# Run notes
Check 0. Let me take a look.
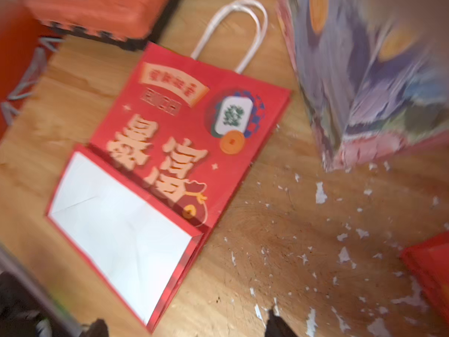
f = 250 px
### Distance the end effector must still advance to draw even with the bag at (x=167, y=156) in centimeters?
Roughly 22 centimetres.

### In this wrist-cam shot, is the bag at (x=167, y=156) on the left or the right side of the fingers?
Left, as far as I can tell.

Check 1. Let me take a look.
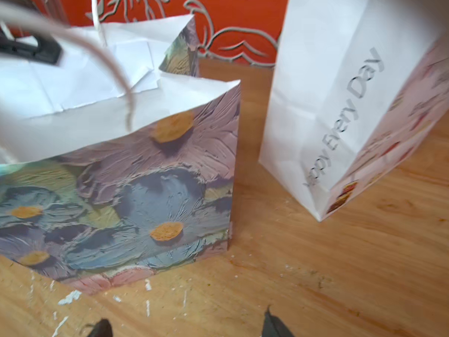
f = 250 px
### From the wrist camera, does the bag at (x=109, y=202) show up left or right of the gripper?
Left, as far as I can tell.

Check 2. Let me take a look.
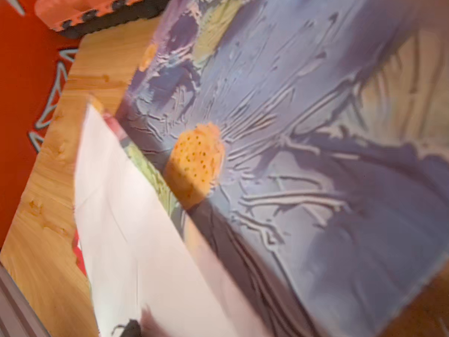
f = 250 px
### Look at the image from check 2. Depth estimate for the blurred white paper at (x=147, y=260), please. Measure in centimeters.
I'd estimate 10 centimetres.

